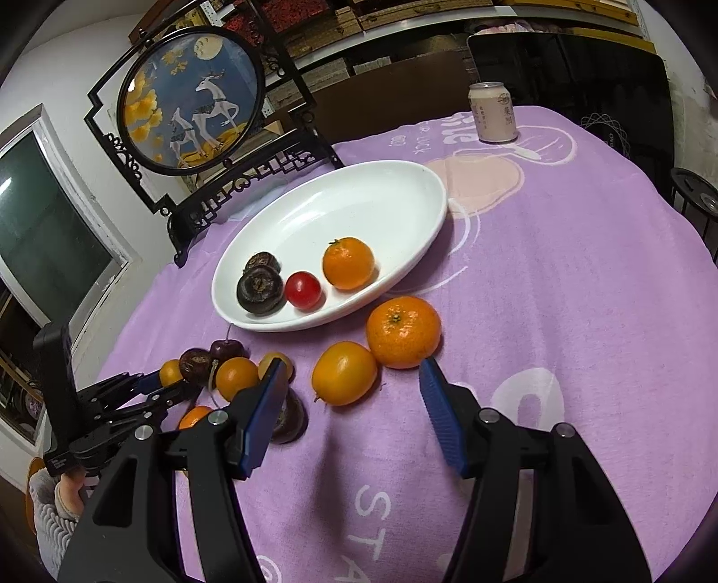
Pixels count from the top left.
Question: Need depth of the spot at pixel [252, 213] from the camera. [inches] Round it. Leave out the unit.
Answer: 19

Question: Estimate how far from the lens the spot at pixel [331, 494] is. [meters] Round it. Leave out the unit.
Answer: 0.12

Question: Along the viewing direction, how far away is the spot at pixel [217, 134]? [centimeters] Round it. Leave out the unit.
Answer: 41

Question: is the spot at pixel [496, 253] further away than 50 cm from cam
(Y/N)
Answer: N

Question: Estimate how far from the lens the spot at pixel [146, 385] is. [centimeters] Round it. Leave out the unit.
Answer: 21

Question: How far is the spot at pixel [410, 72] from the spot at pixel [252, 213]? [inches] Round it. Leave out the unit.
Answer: 33

